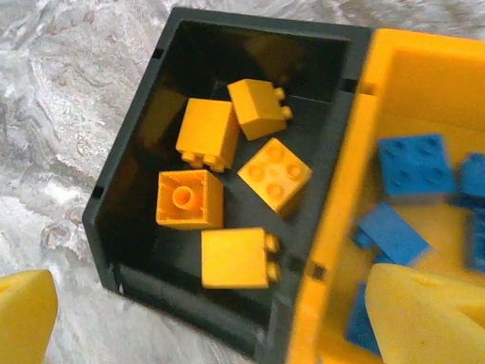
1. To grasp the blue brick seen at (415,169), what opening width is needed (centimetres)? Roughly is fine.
3 cm
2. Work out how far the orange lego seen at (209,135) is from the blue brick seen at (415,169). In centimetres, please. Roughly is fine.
12 cm
